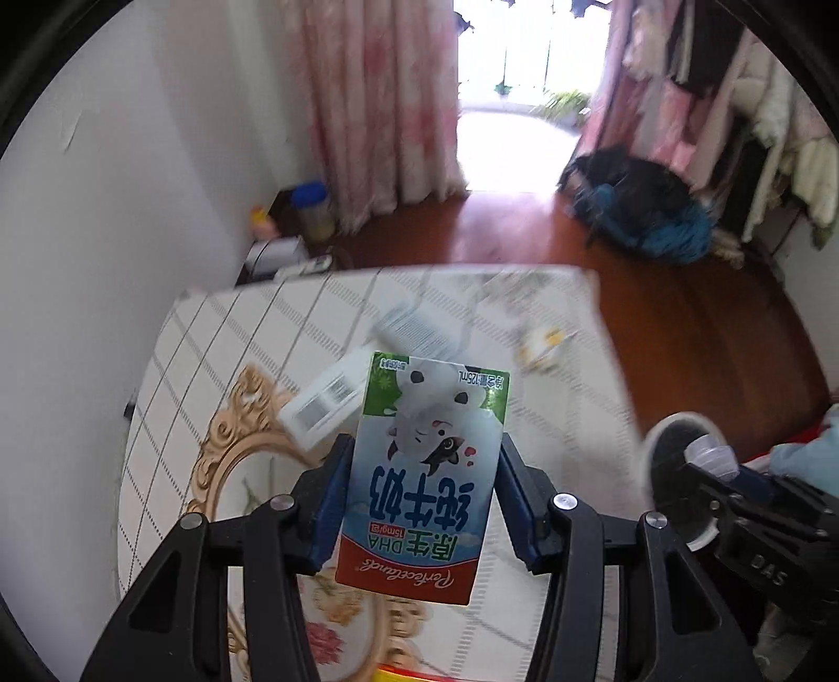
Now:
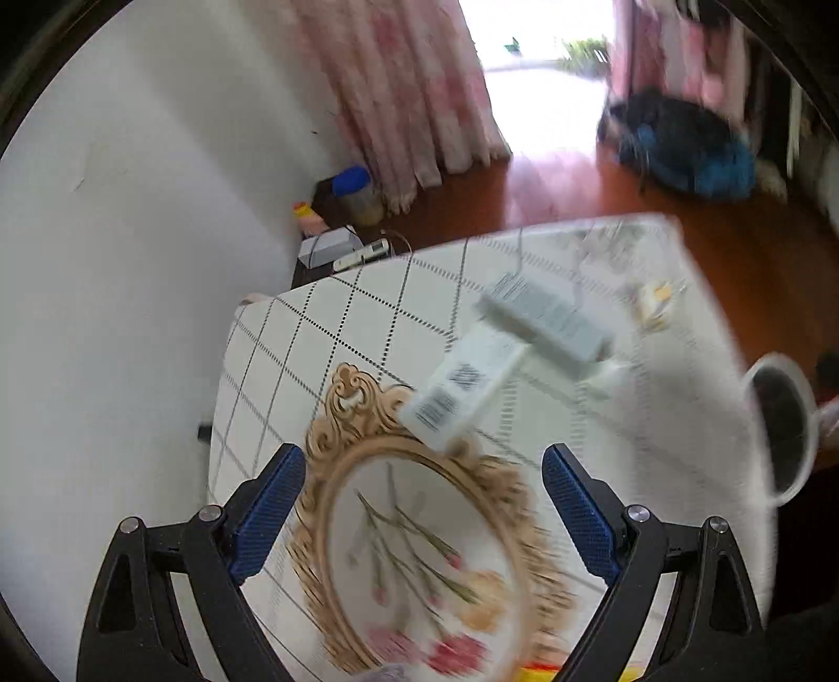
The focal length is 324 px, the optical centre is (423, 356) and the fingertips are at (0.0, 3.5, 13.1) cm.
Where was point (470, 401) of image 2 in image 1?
[340, 412]
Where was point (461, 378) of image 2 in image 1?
[336, 391]
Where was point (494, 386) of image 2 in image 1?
[362, 402]
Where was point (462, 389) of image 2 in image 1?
[335, 401]
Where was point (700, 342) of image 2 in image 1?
[587, 389]
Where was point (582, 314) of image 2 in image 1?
[463, 350]
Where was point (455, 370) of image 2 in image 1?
[332, 383]
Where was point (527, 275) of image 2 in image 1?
[421, 308]
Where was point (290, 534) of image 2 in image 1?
[185, 508]
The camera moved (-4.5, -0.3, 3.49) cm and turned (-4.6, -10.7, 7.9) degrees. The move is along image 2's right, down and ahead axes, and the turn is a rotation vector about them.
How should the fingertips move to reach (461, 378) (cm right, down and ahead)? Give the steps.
Match in image 1: (336, 391)
Lens distortion: small
Corrected for the turn = (336, 391) rotated by (4.6, 10.7, -7.9) degrees = (402, 371)
Parallax in x = 402 - 461 = -59 px
Pixels from centre = 402 - 423 = -21 px
Depth = (focal length * move right - pixels from centre * move ahead) / parallax = (324 * (-4.5) - (-21) * 3.49) / (-59) = (-1458 - (-73.29)) / (-59) = -1384.71 / (-59) = 23.5 cm
Right of the camera = (x - centre x) * depth / focal length = (461 - 423) * 23.5 / 324 = 2.8 cm
Down from the camera = (y - centre y) * depth / focal length = (378 - 356) * 23.5 / 324 = 1.6 cm
Offset = (right, down, depth) - fingertips = (2.8, 1.6, 23.5) - (0.0, 3.5, 13.1) = (2.8, -1.9, 10.4) cm
Is that point where the fingertips would close? no
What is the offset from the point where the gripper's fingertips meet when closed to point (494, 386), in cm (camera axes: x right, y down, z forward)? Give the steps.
Match in image 1: (362, 402)
Lens distortion: small
Corrected for the turn = (362, 402) rotated by (4.6, 10.7, -7.9) degrees = (428, 379)
Parallax in x = 428 - 494 = -66 px
Pixels from centre = 428 - 423 = 5 px
Depth = (focal length * move right - pixels from centre * move ahead) / parallax = (324 * (-4.5) - 5 * 3.49) / (-66) = (-1458 - 17.45) / (-66) = -1475.45 / (-66) = 22.4 cm
Right of the camera = (x - centre x) * depth / focal length = (494 - 423) * 22.4 / 324 = 4.9 cm
Down from the camera = (y - centre y) * depth / focal length = (386 - 356) * 22.4 / 324 = 2.1 cm
Offset = (right, down, depth) - fingertips = (4.9, 2.1, 22.4) - (0.0, 3.5, 13.1) = (4.9, -1.4, 9.3) cm
Is that point where the fingertips would close? no
